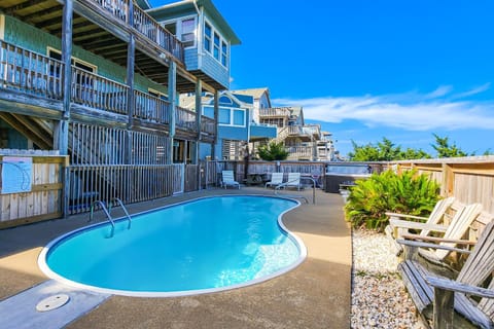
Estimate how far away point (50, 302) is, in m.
2.62
